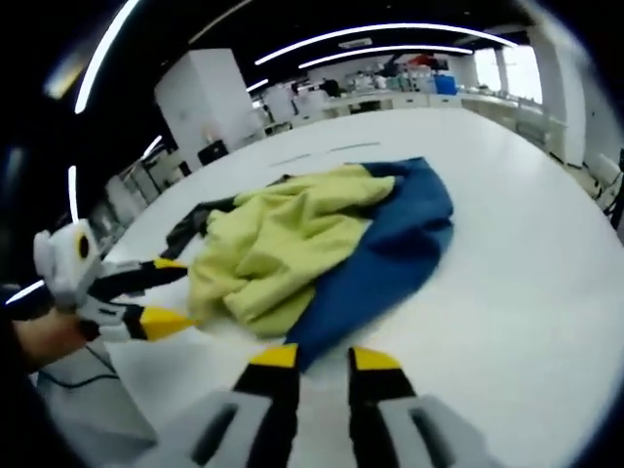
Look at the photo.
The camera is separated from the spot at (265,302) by 0.143 m.
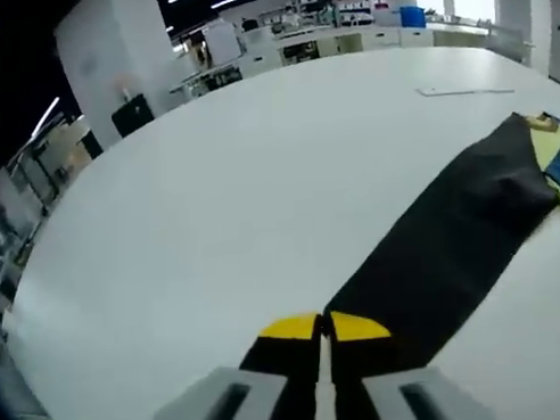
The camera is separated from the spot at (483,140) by 0.238 m.
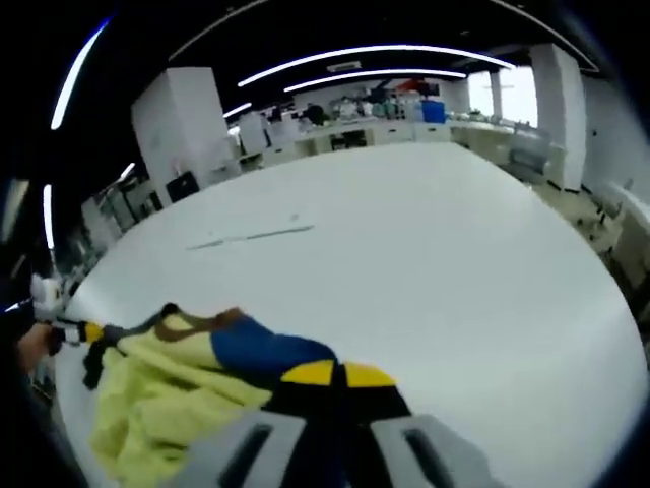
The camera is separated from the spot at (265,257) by 0.274 m.
